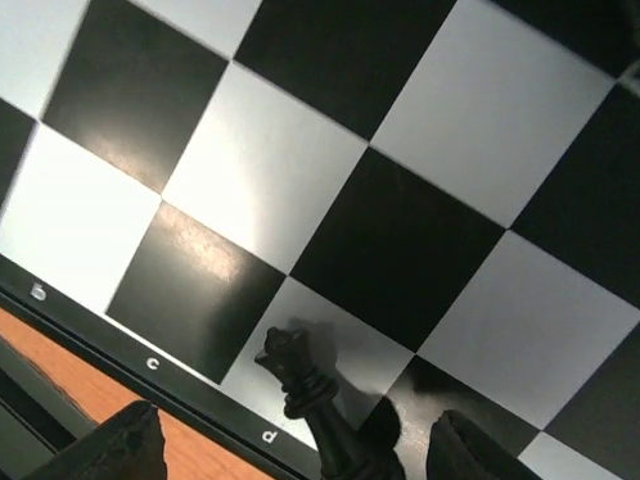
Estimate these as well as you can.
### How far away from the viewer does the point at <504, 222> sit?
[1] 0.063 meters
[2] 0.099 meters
2

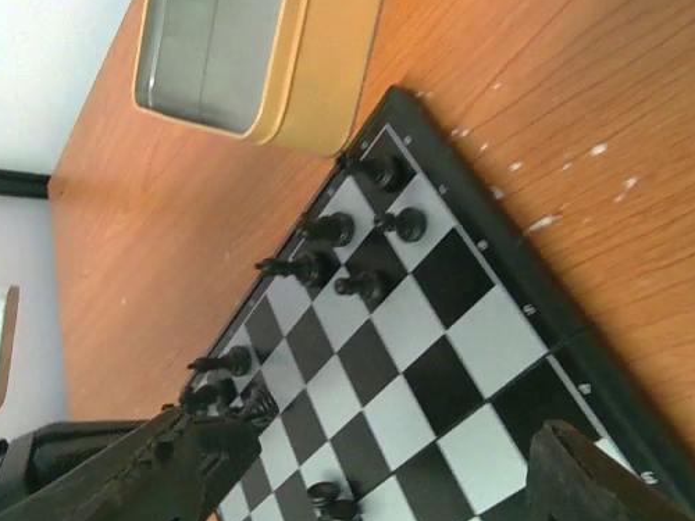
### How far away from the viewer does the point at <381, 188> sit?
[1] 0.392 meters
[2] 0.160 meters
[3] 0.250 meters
3

